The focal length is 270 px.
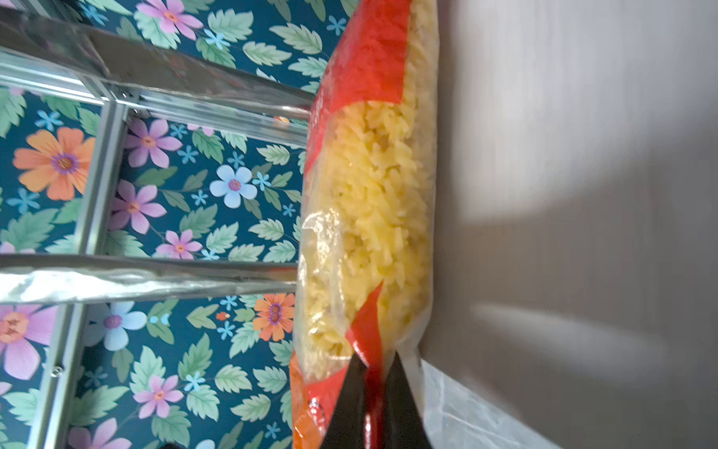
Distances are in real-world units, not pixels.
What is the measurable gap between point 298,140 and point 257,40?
0.854ft

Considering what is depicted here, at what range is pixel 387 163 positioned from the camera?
0.100 m

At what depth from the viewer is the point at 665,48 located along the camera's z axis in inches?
2.05

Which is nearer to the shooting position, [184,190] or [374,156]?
[374,156]

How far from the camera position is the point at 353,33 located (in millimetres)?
120

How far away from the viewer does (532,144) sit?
8.0cm

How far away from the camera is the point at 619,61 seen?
0.060 metres

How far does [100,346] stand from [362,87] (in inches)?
24.78

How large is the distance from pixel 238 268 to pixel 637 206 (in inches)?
9.49

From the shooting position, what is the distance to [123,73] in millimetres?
212

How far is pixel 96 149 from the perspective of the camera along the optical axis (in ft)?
1.561

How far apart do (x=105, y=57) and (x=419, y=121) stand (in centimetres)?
25.1

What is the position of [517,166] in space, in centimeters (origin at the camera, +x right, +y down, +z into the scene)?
(5.3, -1.8, 8.5)

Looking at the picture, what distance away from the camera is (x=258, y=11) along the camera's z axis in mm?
336

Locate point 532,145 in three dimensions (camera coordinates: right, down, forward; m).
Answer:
(0.055, -0.024, 0.080)

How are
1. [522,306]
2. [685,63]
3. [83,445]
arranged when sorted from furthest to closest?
[83,445], [522,306], [685,63]

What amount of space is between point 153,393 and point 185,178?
0.374 m

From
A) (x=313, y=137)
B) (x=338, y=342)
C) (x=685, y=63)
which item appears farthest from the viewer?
(x=313, y=137)

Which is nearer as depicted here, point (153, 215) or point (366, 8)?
point (366, 8)

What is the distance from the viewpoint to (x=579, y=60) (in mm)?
68

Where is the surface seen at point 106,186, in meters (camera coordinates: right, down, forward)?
(-0.437, -0.064, 0.480)

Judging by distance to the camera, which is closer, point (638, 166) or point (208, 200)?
point (638, 166)

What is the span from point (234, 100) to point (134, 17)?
26.4 centimetres
